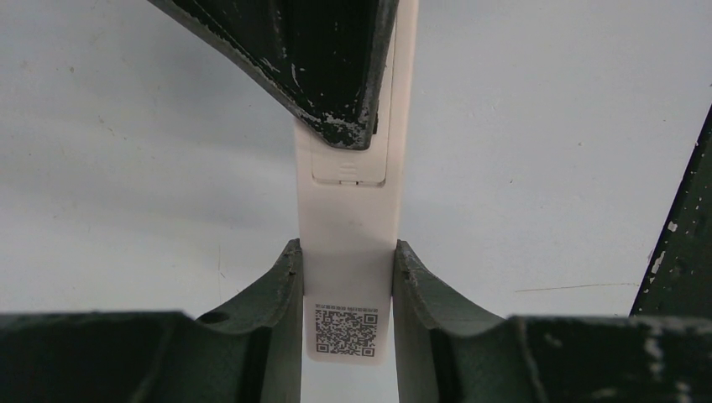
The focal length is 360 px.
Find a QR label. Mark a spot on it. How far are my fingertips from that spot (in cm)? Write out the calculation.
Where the fingertips would meet: pixel (354, 248), depth ≈ 14.9 cm
QR label: pixel (347, 327), depth ≈ 14.6 cm
Ahead = object depth − fingertip depth = 14.6 − 14.9 = -0.3 cm
Right of the fingertips ≈ -0.3 cm
Down from the fingertips ≈ 3.2 cm
Straight-line distance = √(ahead² + right² + down²) = √((-0.3)² + (-0.3)² + 3.2²) = 3.2 cm
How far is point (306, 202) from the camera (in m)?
0.12
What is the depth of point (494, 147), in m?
0.23
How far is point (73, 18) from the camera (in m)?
0.29
